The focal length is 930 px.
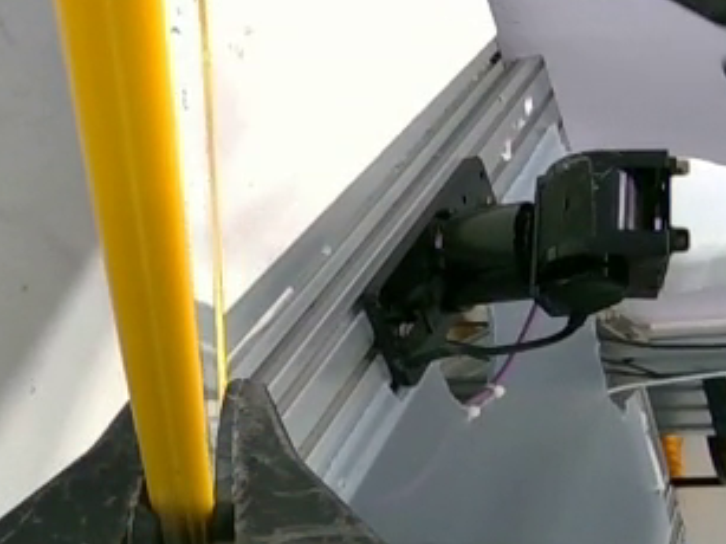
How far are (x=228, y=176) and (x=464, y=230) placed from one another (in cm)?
19.9

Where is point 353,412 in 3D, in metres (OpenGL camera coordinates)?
(-0.006, -0.079, -0.521)

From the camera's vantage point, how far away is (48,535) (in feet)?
0.27

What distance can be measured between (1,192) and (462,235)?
0.33m

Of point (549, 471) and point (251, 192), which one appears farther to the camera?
point (549, 471)

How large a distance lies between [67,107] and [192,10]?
0.10 m

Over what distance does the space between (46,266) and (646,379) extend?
69.1 cm

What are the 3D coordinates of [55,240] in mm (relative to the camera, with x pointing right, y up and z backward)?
(-119, 12, -347)

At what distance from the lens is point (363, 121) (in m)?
0.57

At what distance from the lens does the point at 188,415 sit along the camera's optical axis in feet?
0.27

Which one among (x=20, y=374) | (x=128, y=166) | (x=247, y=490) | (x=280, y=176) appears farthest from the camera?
(x=280, y=176)

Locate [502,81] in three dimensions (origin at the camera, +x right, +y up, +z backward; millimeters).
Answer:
(111, 154, -779)

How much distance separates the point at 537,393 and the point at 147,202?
0.72 metres

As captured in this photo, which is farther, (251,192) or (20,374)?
(251,192)

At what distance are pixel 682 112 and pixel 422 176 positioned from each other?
0.31m

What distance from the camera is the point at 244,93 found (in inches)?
18.33

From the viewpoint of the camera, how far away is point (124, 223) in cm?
6.7

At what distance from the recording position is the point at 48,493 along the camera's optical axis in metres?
0.09

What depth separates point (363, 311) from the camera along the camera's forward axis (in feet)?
1.78

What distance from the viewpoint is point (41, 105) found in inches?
13.76

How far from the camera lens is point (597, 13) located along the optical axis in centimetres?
80.3

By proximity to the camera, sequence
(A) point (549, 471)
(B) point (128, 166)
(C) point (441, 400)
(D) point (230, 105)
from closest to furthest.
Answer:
(B) point (128, 166)
(D) point (230, 105)
(C) point (441, 400)
(A) point (549, 471)

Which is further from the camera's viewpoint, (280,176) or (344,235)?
(344,235)
